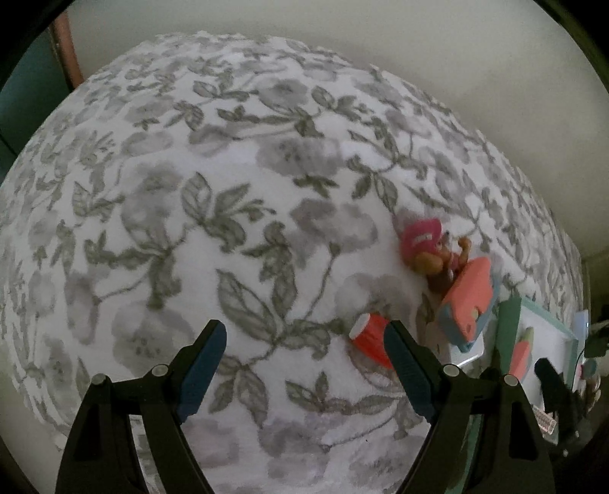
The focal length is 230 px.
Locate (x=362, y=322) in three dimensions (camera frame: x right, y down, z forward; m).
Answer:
(0.037, 0.039, 0.143)

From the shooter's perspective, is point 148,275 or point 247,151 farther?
point 247,151

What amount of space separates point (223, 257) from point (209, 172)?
2.99 inches

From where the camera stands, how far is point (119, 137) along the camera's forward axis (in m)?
0.176

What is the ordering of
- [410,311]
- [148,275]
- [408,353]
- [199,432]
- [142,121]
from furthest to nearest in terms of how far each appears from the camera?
[142,121] → [410,311] → [148,275] → [199,432] → [408,353]

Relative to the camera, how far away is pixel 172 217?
15.9 centimetres

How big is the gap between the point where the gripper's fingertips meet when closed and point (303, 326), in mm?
23

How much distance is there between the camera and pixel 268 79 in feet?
0.748

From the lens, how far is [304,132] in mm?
202

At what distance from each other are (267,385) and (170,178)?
7.00 inches

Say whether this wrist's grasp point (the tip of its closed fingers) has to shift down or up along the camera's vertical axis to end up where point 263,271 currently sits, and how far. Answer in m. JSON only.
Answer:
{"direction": "up", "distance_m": 0.027}

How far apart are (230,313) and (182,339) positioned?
0.039m

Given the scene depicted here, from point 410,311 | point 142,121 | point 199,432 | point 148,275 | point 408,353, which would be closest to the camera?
point 408,353

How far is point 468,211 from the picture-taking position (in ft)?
0.662

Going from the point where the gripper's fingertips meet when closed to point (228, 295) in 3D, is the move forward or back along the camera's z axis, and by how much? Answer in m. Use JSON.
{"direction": "forward", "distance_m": 0.020}

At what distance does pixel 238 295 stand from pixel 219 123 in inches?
6.72

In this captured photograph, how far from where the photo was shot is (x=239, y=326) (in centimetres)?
14.6

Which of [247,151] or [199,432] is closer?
[199,432]

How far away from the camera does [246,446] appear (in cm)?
12.0

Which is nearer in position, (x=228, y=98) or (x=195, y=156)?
(x=195, y=156)

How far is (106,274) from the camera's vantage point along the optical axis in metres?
0.137

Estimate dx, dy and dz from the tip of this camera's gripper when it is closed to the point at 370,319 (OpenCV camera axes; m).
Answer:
(0.042, 0.002, 0.010)

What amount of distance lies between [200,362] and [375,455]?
0.154 m

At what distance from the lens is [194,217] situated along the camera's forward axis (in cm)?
16.1

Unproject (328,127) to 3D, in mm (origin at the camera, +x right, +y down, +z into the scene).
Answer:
(25, -137, 209)

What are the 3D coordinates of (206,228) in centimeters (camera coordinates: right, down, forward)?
(-7.1, -2.4, 16.1)

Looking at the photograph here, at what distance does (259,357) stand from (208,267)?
2.78 inches
